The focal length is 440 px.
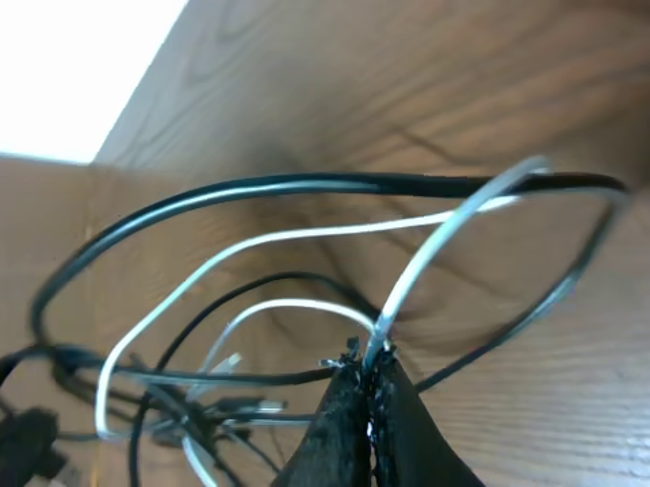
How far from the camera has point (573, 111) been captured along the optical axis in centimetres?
18.0

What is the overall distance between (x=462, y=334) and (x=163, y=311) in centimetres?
43.9

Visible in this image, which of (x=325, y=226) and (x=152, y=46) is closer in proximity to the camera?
(x=325, y=226)

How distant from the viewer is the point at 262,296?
0.378 m

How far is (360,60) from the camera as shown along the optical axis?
0.289 m

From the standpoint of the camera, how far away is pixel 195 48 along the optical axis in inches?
20.19

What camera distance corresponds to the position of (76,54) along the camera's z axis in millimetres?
607

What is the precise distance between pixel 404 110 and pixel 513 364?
0.501 ft

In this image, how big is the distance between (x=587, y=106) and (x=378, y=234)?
133 millimetres

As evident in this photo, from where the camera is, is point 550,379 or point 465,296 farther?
point 465,296

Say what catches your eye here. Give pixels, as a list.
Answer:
- cables (331,176)

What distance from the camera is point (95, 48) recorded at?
0.597 meters

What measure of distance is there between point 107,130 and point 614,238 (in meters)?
0.839

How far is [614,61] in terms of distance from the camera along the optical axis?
16.7 centimetres

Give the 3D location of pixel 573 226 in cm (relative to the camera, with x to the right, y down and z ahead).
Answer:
(10.5, -0.7, 17.8)

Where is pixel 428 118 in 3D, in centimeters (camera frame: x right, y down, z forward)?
(5.8, -7.0, 24.2)

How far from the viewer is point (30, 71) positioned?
635 millimetres

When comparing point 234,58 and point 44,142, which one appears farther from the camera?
point 44,142
